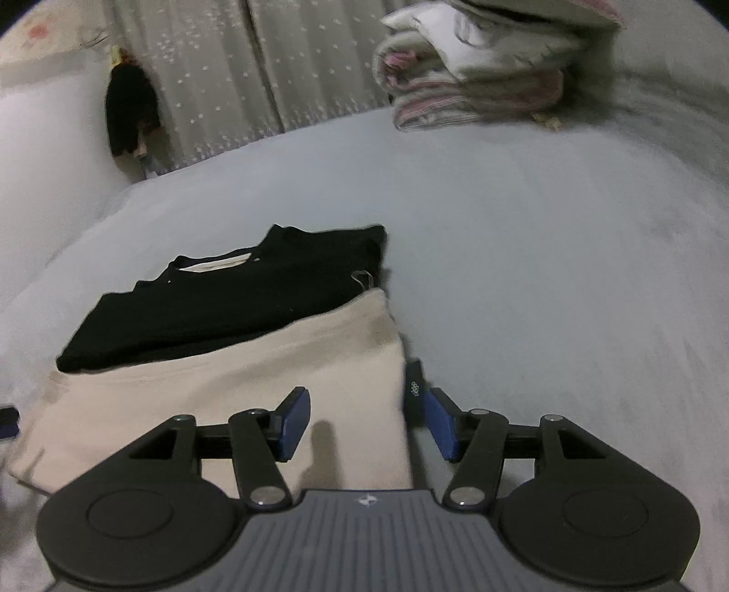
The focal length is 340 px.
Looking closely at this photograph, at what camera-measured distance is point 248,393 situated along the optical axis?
0.201m

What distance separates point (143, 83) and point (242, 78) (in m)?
0.842

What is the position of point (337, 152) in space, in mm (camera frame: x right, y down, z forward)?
(-65, -366, 698)

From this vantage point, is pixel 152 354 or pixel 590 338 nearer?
pixel 590 338

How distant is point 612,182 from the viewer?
32.6 centimetres

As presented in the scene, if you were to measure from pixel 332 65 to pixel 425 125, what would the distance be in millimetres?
1694

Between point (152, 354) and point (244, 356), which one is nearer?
point (244, 356)

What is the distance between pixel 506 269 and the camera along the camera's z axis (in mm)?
257

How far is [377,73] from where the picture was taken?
74.7 cm

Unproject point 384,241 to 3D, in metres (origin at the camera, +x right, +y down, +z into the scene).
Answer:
(0.017, -0.073, 0.327)

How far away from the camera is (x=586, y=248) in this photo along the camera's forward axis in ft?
0.825

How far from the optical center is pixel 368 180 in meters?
0.493

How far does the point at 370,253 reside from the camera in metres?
0.272

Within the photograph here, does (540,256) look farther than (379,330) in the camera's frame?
Yes

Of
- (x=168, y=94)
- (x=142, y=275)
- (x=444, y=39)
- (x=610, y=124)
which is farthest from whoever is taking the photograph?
(x=168, y=94)

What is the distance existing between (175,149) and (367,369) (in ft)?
9.308

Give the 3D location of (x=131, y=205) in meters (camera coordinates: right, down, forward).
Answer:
(-0.933, -0.440, 1.056)

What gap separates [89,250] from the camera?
74.4cm

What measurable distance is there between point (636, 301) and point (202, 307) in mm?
366

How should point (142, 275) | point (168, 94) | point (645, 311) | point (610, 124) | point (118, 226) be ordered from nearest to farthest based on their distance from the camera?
point (645, 311) < point (142, 275) < point (610, 124) < point (118, 226) < point (168, 94)

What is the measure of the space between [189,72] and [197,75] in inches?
2.95

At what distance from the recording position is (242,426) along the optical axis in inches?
3.50

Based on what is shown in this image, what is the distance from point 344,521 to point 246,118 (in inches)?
104.01
